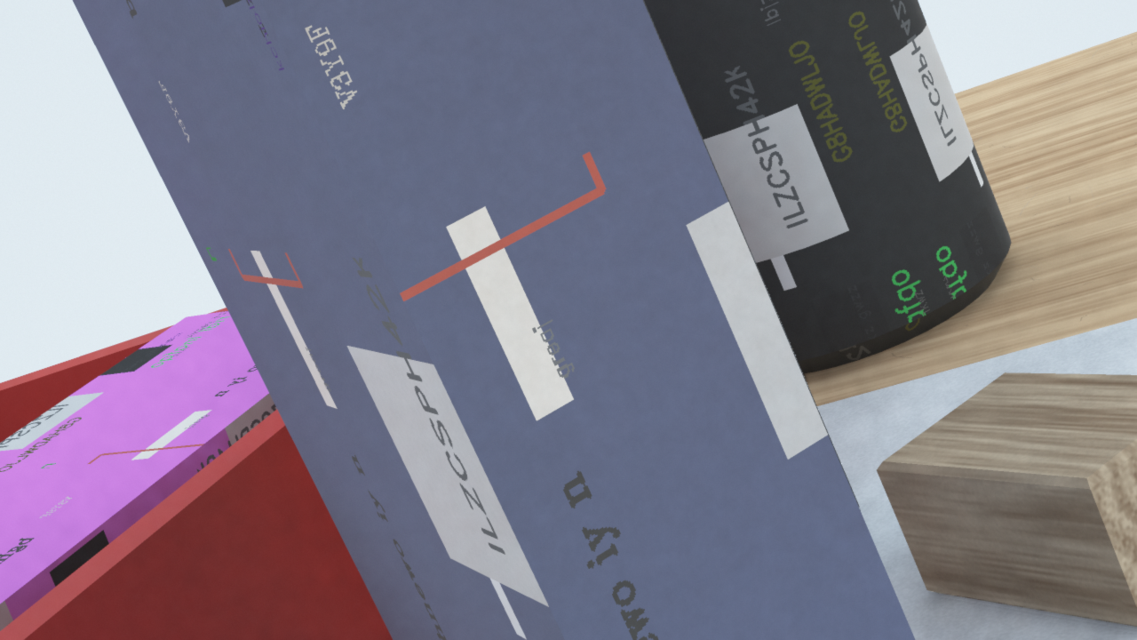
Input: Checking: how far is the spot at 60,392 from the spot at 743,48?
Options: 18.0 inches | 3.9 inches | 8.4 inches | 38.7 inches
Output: 8.4 inches
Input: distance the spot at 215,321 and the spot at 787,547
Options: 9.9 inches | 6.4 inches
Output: 9.9 inches
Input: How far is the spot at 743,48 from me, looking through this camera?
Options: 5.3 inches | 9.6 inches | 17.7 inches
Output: 17.7 inches
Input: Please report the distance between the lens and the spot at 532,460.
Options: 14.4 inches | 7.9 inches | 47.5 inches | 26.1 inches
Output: 7.9 inches
